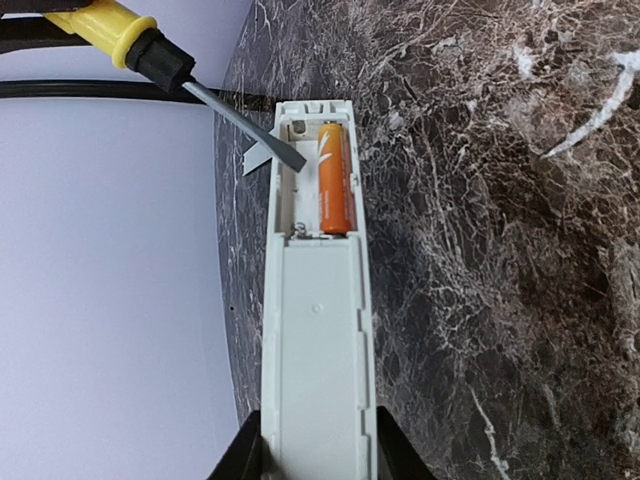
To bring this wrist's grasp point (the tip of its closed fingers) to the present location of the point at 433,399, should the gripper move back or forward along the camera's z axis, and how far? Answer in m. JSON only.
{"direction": "forward", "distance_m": 0.051}

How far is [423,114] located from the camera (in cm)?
15.3

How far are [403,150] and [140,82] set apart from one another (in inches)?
28.43

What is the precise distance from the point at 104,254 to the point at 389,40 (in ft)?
1.838

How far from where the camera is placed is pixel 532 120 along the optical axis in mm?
101

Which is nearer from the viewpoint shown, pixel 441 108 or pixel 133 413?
pixel 441 108

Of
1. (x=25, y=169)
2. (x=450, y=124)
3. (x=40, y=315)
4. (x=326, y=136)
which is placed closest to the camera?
(x=326, y=136)

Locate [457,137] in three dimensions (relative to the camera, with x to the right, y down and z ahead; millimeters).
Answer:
(63, -45, 135)

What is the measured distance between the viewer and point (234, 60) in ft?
1.765

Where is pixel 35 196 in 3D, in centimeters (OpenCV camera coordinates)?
(-52.3, -8.5, 50.0)

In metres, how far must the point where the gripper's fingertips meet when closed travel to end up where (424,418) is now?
0.083

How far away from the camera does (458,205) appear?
136 mm

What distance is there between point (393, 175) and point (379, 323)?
81 mm

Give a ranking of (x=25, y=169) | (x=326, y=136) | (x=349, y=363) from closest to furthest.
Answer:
(x=349, y=363)
(x=326, y=136)
(x=25, y=169)

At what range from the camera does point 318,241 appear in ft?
0.322

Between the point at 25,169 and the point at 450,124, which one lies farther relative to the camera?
the point at 25,169

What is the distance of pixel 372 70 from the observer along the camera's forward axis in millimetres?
189

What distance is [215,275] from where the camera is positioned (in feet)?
1.978

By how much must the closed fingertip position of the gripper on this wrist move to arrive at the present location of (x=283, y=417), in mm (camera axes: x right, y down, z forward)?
(-9, -11, -16)

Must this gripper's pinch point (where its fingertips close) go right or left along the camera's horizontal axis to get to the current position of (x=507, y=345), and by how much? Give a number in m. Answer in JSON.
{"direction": "right", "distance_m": 0.072}

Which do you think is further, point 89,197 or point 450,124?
point 89,197

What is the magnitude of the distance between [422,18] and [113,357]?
58.9 centimetres

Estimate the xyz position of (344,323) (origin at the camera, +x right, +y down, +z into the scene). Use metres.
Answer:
(0.008, 0.021, 0.087)

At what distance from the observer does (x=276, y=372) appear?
0.082 m

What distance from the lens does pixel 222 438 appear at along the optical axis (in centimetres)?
49.5

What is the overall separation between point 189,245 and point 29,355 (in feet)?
1.170

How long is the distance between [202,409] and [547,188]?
56.6 centimetres
